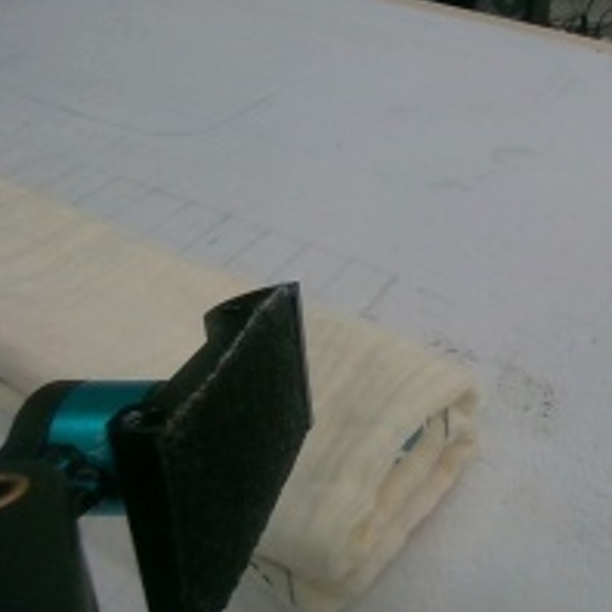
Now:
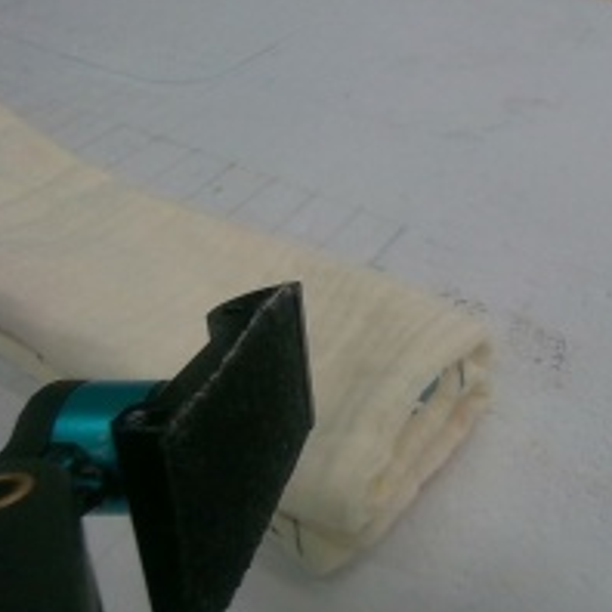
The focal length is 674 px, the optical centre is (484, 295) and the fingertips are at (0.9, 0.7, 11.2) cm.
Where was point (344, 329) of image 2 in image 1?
[333, 378]
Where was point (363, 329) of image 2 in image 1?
[352, 378]
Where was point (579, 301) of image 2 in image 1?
[566, 348]
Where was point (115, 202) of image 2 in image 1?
[114, 254]
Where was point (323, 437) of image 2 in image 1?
[308, 486]
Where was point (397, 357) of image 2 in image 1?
[383, 405]
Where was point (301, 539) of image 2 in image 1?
[293, 589]
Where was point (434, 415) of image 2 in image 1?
[418, 465]
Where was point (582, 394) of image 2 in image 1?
[569, 440]
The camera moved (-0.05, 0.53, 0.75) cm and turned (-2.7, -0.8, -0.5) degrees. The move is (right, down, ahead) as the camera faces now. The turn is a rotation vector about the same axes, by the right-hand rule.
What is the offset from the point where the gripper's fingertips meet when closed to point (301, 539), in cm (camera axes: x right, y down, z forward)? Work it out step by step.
Match in image 1: (293, 589)
Lens distortion: small, but the point shifts too little to triangulate reliably
Estimated depth ~ 15.1 cm
Right of the camera = (x - centre x) * depth / focal length = (301 - 484) * 15.1 / 674 = -4.1 cm
Down from the camera = (y - centre y) * depth / focal length = (539 - 295) * 15.1 / 674 = 5.5 cm
Offset = (right, down, depth) - fingertips = (-4.1, 5.5, 15.1) - (0.9, 0.7, 11.2) = (-5.0, 4.8, 3.9) cm
Would closing now pinch that exact spot? no
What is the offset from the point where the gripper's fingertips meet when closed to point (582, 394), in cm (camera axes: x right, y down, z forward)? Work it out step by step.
Match in image 1: (569, 440)
Lens distortion: small
Corrected for the turn = (569, 440) rotated by (2.7, 0.8, 0.5) degrees = (577, 408)
Parallax in y = 408 - 394 = 14 px
Pixels from centre = 408 - 295 = 113 px
Depth = (focal length * move down - pixels from centre * move ahead) / parallax = (674 * 0.53 - 113 * 0.75) / 14 = (357.22 - 84.75) / 14 = 272.47 / 14 = 19.5 cm
Right of the camera = (x - centre x) * depth / focal length = (582 - 484) * 19.5 / 674 = 2.8 cm
Down from the camera = (y - centre y) * depth / focal length = (394 - 295) * 19.5 / 674 = 2.9 cm
Offset = (right, down, depth) - fingertips = (2.8, 2.9, 19.5) - (0.9, 0.7, 11.2) = (1.9, 2.2, 8.3) cm
Would closing now pinch that exact spot? no
